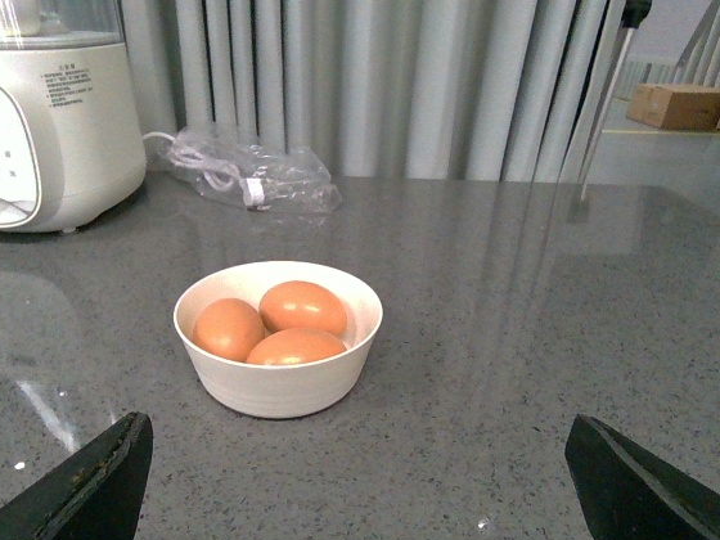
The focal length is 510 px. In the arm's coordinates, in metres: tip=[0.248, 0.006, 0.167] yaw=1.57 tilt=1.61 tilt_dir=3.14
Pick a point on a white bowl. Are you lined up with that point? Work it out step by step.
White bowl: at (296, 391)
Where the gripper would land if lowered vertically: below the picture
Gap right in the picture ~ -0.016 m
Gap up in the picture ~ 0.133 m
Picture right, in the arm's axes = (cos(yaw), sin(yaw)) = (cos(1.57), sin(1.57)) = (0.001, 1.000)
Picture up, in the arm's axes = (-sin(yaw), cos(yaw)) = (-1.000, 0.001)
Move = gap right * picture right + gap up * picture up = -0.016 * (0.001, 1.000) + 0.133 * (-1.000, 0.001) = (-0.133, -0.016) m
New position = tip + move = (0.248, 0.006) + (-0.133, -0.016) = (0.115, -0.010) m
Length of the move = sqrt((-0.133)**2 + (-0.016)**2) = 0.134 m
Lined up (within 0.02 m)? 0.134 >= 0.02, so no
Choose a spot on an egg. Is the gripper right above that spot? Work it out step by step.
Egg: at (229, 328)
Where the gripper would land if lowered vertically: below the picture
Gap right in the picture ~ -0.054 m
Gap up in the picture ~ 0.169 m
Picture right, in the arm's axes = (cos(yaw), sin(yaw)) = (cos(1.57), sin(1.57)) = (0.001, 1.000)
Picture up, in the arm's axes = (-sin(yaw), cos(yaw)) = (-1.000, 0.001)
Move = gap right * picture right + gap up * picture up = -0.054 * (0.001, 1.000) + 0.169 * (-1.000, 0.001) = (-0.169, -0.054) m
New position = tip + move = (0.248, 0.006) + (-0.169, -0.054) = (0.079, -0.048) m
Length of the move = sqrt((-0.169)**2 + (-0.054)**2) = 0.177 m
Lined up (within 0.02 m)? 0.177 >= 0.02, so no
